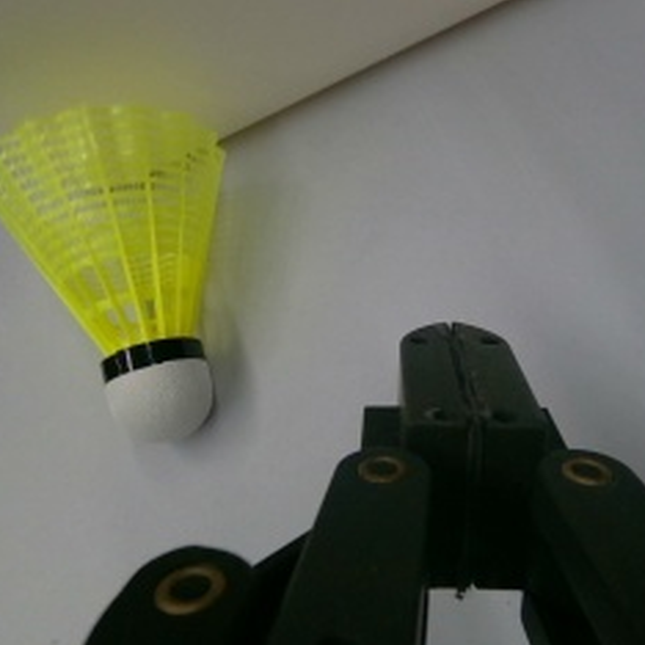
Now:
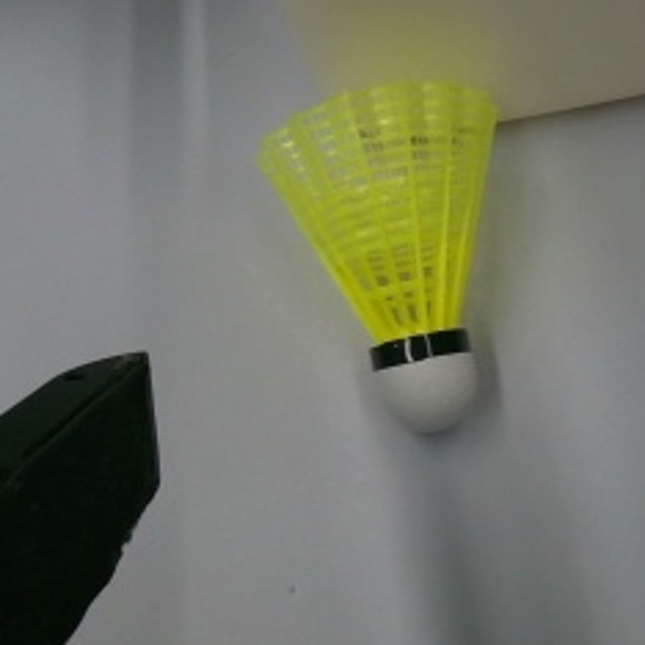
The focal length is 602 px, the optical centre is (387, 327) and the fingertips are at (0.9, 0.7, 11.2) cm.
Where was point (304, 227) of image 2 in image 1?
[27, 251]
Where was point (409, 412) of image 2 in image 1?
[133, 421]
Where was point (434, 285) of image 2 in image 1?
[150, 295]
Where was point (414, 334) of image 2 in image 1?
[134, 344]
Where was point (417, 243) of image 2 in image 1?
[123, 256]
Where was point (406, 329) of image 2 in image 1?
[127, 340]
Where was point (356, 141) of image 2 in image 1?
[49, 165]
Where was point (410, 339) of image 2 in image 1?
[129, 349]
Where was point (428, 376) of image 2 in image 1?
[151, 384]
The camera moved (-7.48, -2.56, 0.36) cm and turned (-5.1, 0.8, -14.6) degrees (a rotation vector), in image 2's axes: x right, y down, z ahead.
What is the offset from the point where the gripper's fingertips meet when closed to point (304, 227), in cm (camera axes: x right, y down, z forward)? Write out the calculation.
Same point in image 1: (27, 251)
Lens distortion: small
Without the rotation = (27, 251) rotated by (5.1, -0.8, 14.6) degrees = (46, 103)
Disparity in x = 46 - 304 = -258 px
Pixels from centre = 46 - 387 = -341 px
Depth = (focal length · move right - pixels from centre · move ahead) / disparity = (602 · (-7.48) - (-341) · 0.36) / (-258) = (-4502.96 - (-122.76)) / (-258) = -4380.2 / (-258) = 17.0 cm
Right of the camera = (x - centre x) · depth / focal length = (304 - 387) · 17.0 / 602 = -2.3 cm
Down from the camera = (y - centre y) · depth / focal length = (227 - 327) · 17.0 / 602 = -2.8 cm
Offset = (right, down, depth) - fingertips = (-2.3, -2.8, 17.0) - (0.9, 0.7, 11.2) = (-3.2, -3.5, 5.8) cm
Would the fingertips close on that exact spot? no
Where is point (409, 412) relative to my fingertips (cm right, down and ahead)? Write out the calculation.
Same point in image 1: (133, 421)
Lens distortion: small
Without the rotation = (133, 421) rotated by (5.1, -0.8, 14.6) degrees = (116, 300)
Disparity in x = 116 - 409 = -293 px
Pixels from centre = 116 - 387 = -271 px
Depth = (focal length · move right - pixels from centre · move ahead) / disparity = (602 · (-7.48) - (-271) · 0.36) / (-293) = (-4502.96 - (-97.56)) / (-293) = -4405.4 / (-293) = 15.0 cm
Right of the camera = (x - centre x) · depth / focal length = (409 - 387) · 15.0 / 602 = 0.5 cm
Down from the camera = (y - centre y) · depth / focal length = (412 - 327) · 15.0 / 602 = 2.1 cm
Offset = (right, down, depth) - fingertips = (0.5, 2.1, 15.0) - (0.9, 0.7, 11.2) = (-0.4, 1.4, 3.8) cm
Would the fingertips close on that exact spot? no
